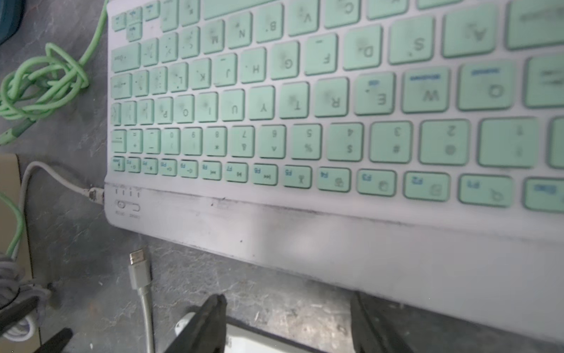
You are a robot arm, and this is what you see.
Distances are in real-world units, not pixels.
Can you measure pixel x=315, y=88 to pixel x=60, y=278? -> From pixel x=315, y=88 to pixel x=60, y=278 it is 27.2cm.
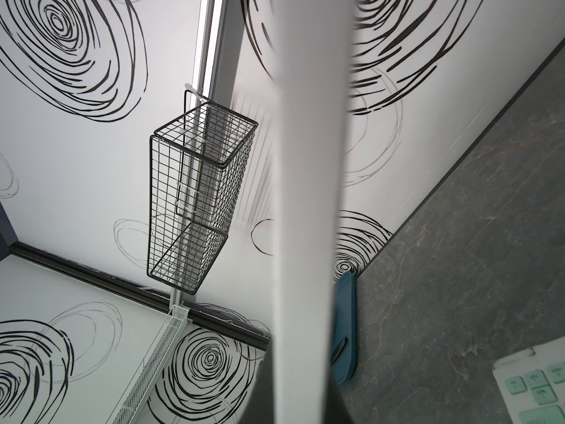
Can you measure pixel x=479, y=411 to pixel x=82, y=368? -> From pixel x=479, y=411 to pixel x=82, y=368 it is 86.2cm.
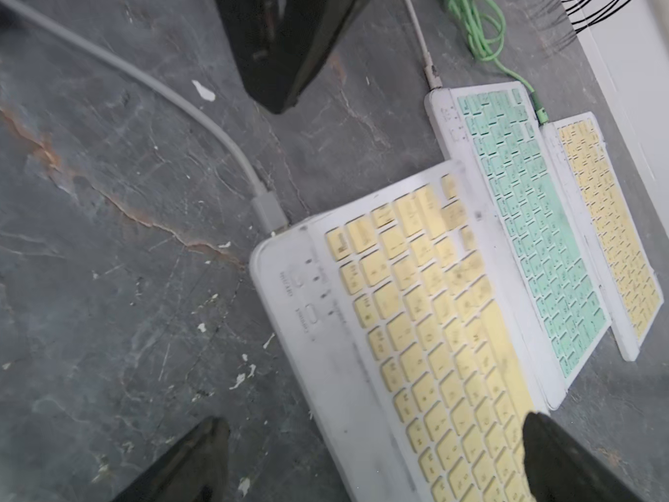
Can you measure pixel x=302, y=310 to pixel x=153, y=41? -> From pixel x=302, y=310 to pixel x=153, y=41 it is 13.4cm.
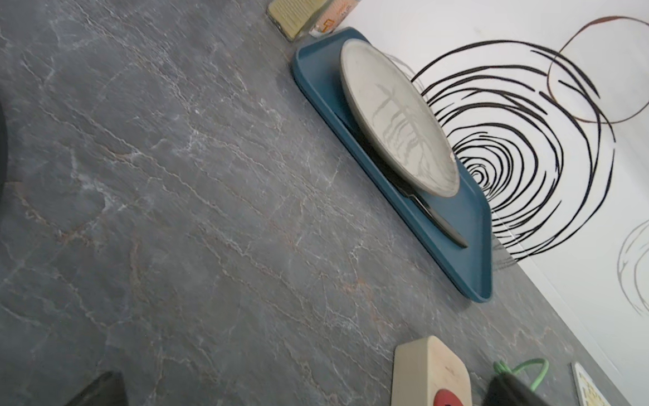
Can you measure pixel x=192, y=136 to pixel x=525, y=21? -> From pixel x=192, y=136 to pixel x=525, y=21 it is 43.2cm.
